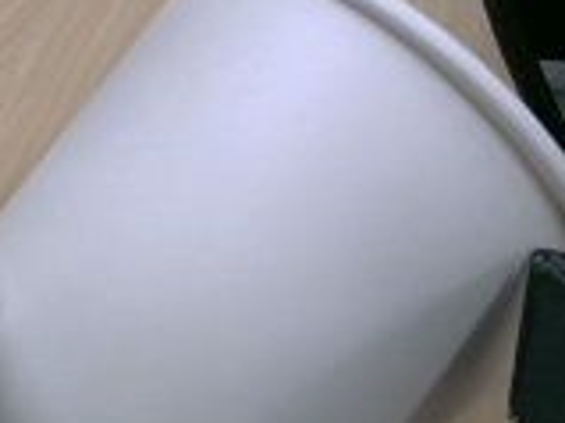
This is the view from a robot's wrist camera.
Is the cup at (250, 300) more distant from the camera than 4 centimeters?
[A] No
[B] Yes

B

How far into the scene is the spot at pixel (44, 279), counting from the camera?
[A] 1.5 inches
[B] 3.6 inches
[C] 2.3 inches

B

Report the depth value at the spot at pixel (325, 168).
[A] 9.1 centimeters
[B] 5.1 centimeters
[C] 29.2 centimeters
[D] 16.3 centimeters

A

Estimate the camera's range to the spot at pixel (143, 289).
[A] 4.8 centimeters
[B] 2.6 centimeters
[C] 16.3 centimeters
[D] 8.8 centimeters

D

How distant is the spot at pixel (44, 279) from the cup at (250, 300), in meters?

0.025 meters

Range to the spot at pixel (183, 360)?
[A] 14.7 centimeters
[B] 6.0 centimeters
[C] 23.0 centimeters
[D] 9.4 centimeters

D

